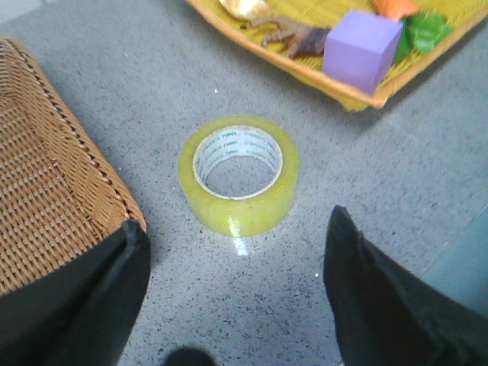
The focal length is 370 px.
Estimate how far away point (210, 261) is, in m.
0.340
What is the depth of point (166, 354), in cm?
30.0
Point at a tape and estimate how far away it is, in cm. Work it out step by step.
Pixel: (231, 136)
Edge pixels: (238, 115), (238, 236)
Size in pixels = 236 - 115 = 121 px
Real size: about 11.8 cm
Depth = focal length * real size / size in pixels = 370 * 11.8 / 121 = 36.1 cm
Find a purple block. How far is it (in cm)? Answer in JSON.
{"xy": [361, 43], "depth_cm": 37.2}
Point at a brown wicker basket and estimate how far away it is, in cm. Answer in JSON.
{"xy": [65, 198], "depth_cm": 36.9}
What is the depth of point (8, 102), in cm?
44.7
